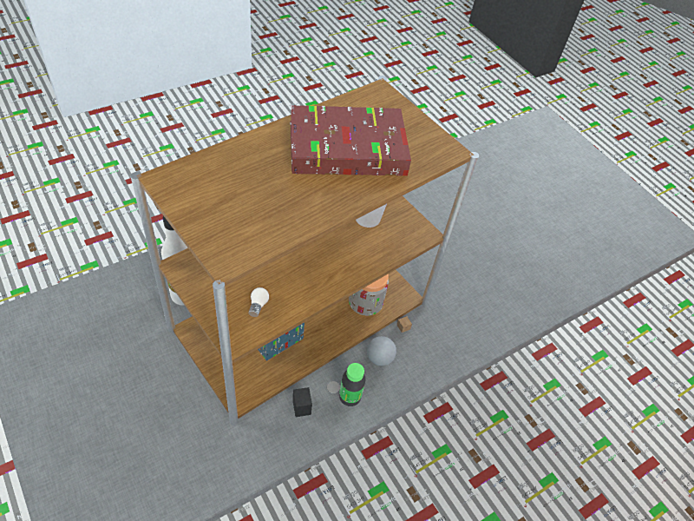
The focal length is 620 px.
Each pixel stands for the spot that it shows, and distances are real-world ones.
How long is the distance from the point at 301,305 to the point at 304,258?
0.10 meters

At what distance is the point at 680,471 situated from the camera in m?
1.83

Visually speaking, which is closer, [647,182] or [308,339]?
[308,339]

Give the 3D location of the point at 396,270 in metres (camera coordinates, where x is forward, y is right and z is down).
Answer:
(1.368, 0.110, 0.022)

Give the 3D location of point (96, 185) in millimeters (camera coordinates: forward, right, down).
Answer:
(2314, -932, -279)

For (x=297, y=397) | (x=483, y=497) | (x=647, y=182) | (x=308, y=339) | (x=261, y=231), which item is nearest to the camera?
(x=261, y=231)

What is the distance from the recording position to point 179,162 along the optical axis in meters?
0.92

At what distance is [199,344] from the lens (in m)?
1.20

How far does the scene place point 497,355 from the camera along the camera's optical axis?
1.26 m

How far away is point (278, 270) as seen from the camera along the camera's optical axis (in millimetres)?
1069

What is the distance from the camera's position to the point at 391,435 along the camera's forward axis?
1.82 m

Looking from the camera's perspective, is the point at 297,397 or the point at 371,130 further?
the point at 297,397

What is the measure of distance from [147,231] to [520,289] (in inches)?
31.61

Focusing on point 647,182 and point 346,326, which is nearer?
point 346,326

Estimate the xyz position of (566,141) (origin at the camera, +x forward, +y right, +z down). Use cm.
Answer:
(170.2, 60.2, -32.4)

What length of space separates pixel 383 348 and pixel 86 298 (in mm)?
604

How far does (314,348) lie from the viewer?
1214mm

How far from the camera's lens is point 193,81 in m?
2.73

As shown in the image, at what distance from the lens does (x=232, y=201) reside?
0.88 m

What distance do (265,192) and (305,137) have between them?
4.24 inches

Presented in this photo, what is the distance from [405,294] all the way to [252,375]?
36.5cm

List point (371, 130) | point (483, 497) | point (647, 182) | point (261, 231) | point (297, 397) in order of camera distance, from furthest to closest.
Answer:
point (647, 182) > point (483, 497) > point (297, 397) > point (371, 130) > point (261, 231)

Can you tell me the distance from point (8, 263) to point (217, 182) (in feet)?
4.90
